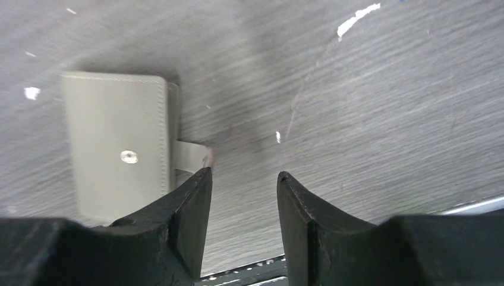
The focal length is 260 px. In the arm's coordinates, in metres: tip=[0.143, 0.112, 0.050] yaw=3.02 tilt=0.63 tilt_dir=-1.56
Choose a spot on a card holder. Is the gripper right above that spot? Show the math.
Card holder: pixel (116, 149)
Spot straight below the gripper: (250, 157)
Error right in the image: about -0.085 m
Error up in the image: about 0.012 m
Image right, in the arm's axes = (cos(yaw), sin(yaw)) = (cos(3.02), sin(3.02)) = (-0.993, 0.121)
Image up, in the arm's axes = (-sin(yaw), cos(yaw)) = (-0.121, -0.993)
Move = error right * image right + error up * image up = -0.085 * (-0.993, 0.121) + 0.012 * (-0.121, -0.993) = (0.083, -0.022) m
New position = tip + move = (0.143, 0.112) + (0.083, -0.022) = (0.226, 0.090) m
Distance to move = sqrt(0.083^2 + (-0.022)^2) = 0.086 m
Lined up (within 0.02 m)? 0.086 >= 0.02, so no
